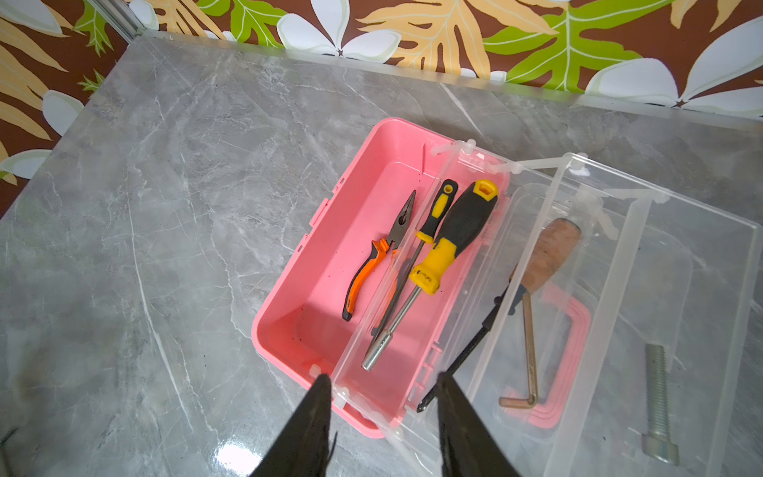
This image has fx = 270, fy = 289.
The bolt seen at 658,404 lies roughly 7.4 in from the fingertips.
